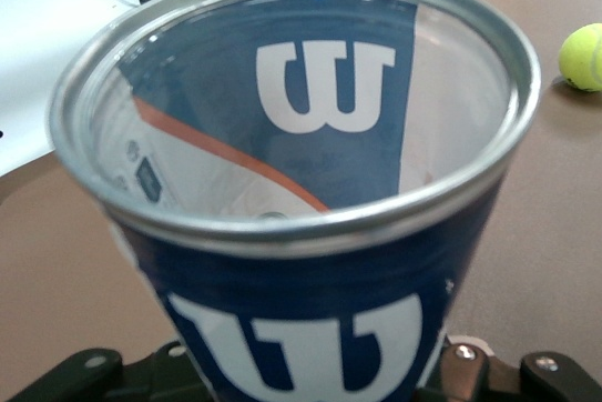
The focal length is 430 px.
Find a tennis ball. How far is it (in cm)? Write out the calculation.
Position in the image: (597, 53)
Edge pixels: (596, 23), (596, 90)
Size in the image = 90 - 23 = 67 px
Actual size ≈ 6.5 cm
Depth = focal length × actual size / size in the image = 430 × 6.5 / 67 = 41.7 cm
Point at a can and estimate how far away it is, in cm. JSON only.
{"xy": [292, 138], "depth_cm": 13.6}
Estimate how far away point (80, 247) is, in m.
0.298
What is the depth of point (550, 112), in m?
0.419
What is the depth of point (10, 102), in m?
0.451
